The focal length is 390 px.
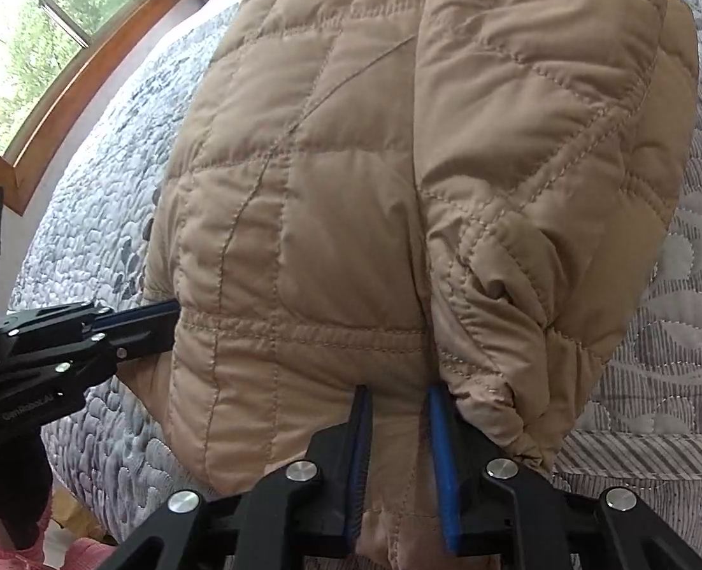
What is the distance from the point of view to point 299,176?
11.7cm

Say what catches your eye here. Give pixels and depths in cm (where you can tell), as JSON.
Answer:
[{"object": "jacket", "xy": [402, 116], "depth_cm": 10.7}, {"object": "black glove", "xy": [0, 492]}]

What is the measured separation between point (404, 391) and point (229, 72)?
0.516 feet

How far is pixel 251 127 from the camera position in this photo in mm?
130

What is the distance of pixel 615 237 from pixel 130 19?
82.17 inches

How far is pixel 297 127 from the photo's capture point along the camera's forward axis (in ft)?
0.393

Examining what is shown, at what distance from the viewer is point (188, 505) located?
0.066 meters

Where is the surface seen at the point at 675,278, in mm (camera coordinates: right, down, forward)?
(115, -3, 104)

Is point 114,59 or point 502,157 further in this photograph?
point 114,59

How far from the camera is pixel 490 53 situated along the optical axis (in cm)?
8.7

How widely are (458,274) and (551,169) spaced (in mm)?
34

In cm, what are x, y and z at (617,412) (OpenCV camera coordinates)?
(8.6, 4.2, 10.0)

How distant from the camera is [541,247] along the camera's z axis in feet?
0.257

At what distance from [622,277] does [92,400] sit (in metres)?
0.335

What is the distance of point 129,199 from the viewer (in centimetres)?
34.7

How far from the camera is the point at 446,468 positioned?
0.077 metres

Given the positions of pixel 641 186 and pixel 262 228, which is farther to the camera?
pixel 262 228

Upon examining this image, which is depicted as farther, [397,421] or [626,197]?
[397,421]
